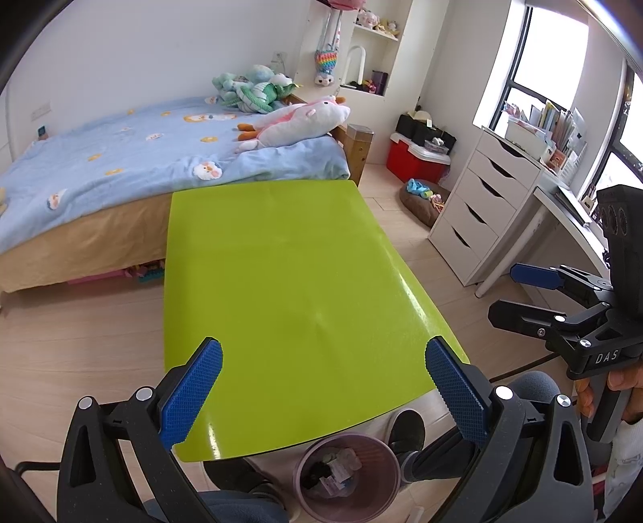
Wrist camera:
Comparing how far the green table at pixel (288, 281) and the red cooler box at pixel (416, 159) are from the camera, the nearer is the green table.
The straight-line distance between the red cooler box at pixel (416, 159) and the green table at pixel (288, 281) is 1547mm.
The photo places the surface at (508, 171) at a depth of 736mm.
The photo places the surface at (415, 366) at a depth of 349mm.
